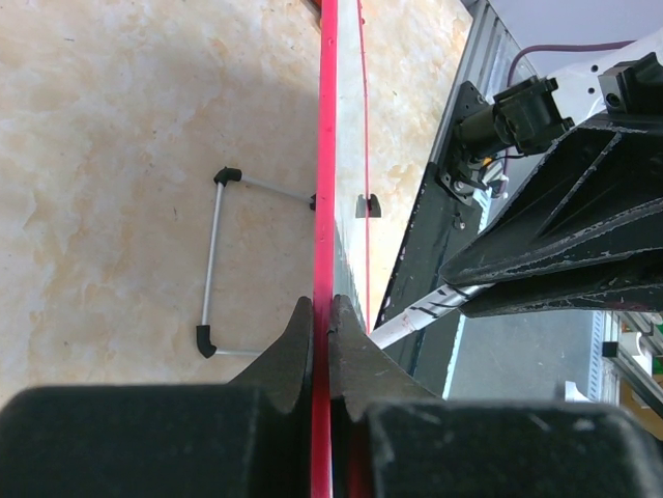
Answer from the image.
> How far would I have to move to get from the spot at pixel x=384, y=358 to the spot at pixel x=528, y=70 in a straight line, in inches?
35.0
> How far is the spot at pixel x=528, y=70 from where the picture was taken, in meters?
0.827
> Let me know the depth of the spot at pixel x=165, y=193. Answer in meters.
0.347
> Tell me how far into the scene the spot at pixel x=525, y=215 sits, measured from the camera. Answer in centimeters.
17.5
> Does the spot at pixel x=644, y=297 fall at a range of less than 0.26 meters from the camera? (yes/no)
yes
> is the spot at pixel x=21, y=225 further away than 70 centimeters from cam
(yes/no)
no
